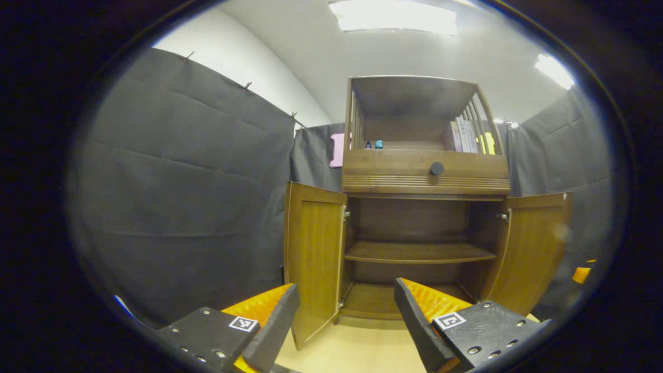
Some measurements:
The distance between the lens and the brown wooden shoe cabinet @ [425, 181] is 0.248m.
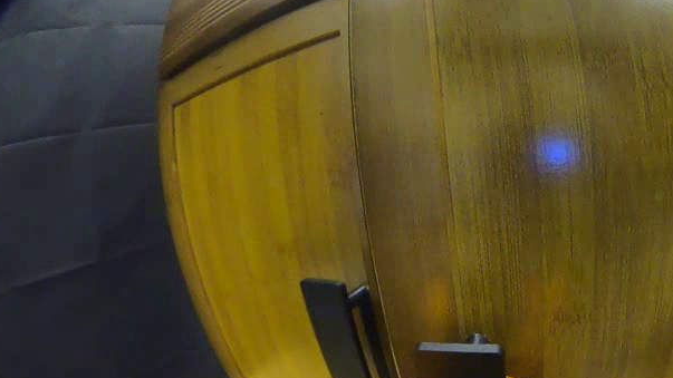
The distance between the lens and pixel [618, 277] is 0.113m.
